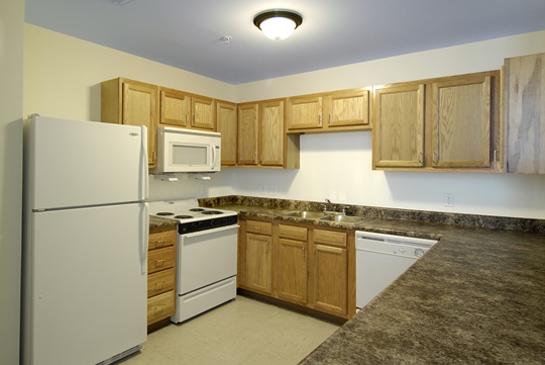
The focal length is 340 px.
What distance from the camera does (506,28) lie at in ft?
8.62

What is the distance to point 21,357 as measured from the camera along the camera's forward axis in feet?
6.75

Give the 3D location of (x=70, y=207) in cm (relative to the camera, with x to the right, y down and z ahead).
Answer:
(-129, 16, 214)

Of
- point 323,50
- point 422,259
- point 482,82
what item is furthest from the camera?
point 323,50

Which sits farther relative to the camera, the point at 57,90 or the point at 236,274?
the point at 236,274

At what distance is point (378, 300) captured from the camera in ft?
3.98

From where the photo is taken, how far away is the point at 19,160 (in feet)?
6.75

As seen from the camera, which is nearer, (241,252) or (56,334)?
(56,334)

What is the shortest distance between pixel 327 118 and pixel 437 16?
128cm

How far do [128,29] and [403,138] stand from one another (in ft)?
8.08

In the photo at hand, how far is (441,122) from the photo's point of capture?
109 inches

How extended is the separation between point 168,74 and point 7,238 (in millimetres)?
2297

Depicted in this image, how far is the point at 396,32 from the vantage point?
108 inches

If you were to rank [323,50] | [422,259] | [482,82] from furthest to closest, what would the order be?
[323,50] → [482,82] → [422,259]

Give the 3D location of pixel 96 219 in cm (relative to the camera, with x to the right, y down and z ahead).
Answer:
(-119, 25, 225)

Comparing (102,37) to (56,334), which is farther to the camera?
(102,37)

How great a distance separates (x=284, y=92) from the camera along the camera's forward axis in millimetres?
4048

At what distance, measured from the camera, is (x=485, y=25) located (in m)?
2.58

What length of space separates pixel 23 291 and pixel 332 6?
2.70 m

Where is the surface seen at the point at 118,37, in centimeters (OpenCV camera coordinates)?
(-132, -124, 291)

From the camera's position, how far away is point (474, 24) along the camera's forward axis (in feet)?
8.41

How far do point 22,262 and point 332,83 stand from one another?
10.3 ft

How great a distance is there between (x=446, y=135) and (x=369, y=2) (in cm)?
123
